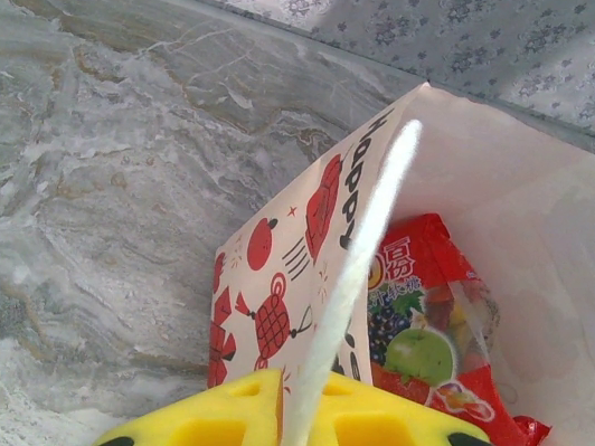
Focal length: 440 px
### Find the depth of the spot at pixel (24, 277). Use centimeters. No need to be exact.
33

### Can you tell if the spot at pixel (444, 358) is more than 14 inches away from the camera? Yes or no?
no

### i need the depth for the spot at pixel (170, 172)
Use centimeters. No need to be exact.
41

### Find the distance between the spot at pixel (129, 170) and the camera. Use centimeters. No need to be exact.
39

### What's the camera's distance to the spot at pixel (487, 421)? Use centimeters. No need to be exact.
23

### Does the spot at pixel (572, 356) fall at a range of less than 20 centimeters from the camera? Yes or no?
no

